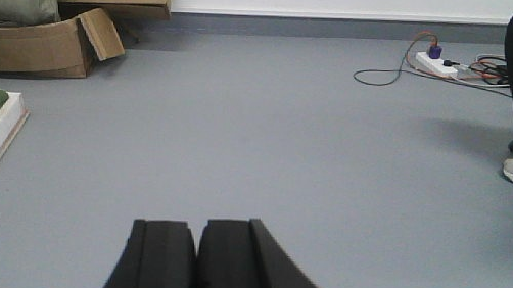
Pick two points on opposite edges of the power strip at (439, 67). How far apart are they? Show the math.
Actual size ≈ 19.2 cm
Endpoints: (416, 58), (457, 74)
Size in the image = √((457 − 416)² + (74 − 58)²) = 44 px
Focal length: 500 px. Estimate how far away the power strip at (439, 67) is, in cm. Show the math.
Depth = focal length × actual size ÷ size in the image = 500 × 19.2 ÷ 44 = 218.2 cm
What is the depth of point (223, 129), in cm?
184.7
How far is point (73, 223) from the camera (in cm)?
141.0
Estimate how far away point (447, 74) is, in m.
2.219
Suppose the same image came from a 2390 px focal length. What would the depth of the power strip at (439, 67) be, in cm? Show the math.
Depth = focal length × actual size ÷ size in the image = 2390 × 19.2 ÷ 44 = 1042.9 cm
